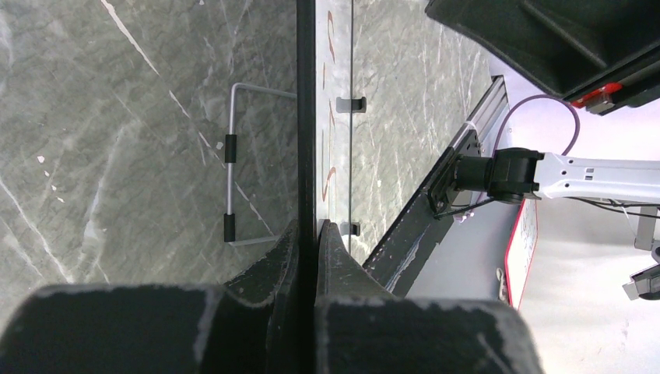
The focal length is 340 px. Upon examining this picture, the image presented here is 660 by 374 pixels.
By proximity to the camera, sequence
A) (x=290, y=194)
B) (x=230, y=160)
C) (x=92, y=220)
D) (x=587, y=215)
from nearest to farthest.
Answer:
(x=92, y=220)
(x=230, y=160)
(x=290, y=194)
(x=587, y=215)

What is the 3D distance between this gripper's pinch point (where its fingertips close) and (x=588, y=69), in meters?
0.143

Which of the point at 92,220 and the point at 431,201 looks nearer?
the point at 92,220

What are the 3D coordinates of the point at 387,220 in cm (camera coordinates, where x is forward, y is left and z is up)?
(50.6, -8.8, -4.8)

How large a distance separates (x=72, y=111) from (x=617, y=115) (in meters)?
0.880

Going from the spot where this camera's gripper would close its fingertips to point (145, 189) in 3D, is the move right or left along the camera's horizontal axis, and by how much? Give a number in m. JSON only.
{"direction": "left", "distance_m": 0.142}

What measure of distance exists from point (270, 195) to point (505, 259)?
0.702 metres

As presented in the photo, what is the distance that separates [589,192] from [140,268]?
55.6 centimetres

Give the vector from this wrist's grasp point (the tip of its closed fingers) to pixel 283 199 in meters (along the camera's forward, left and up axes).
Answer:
(0.218, 0.043, 0.007)

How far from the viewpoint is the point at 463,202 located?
654 millimetres

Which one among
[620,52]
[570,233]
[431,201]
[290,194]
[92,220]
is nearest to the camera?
[620,52]

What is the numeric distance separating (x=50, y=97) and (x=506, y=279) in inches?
37.51

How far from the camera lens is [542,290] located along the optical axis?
140.2cm

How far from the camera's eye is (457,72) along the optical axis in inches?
23.93

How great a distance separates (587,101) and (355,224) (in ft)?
1.028

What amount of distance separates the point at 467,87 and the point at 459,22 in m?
0.549

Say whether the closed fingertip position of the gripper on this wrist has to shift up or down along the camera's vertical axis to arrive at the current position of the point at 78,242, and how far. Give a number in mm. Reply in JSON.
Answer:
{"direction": "down", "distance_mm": 21}

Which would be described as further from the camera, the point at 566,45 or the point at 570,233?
the point at 570,233

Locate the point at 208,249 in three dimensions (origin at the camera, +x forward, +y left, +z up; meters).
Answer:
(0.312, 0.113, -0.056)

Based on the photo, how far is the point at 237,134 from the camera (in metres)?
0.321

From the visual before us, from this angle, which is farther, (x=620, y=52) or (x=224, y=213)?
(x=224, y=213)

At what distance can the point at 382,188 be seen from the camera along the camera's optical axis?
0.487 metres

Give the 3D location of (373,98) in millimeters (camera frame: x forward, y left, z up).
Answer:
(454, -61, 122)

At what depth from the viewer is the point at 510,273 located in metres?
0.859

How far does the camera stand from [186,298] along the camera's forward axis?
0.034 m

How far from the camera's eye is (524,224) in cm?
93.8

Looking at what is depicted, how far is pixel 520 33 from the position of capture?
15.0 centimetres
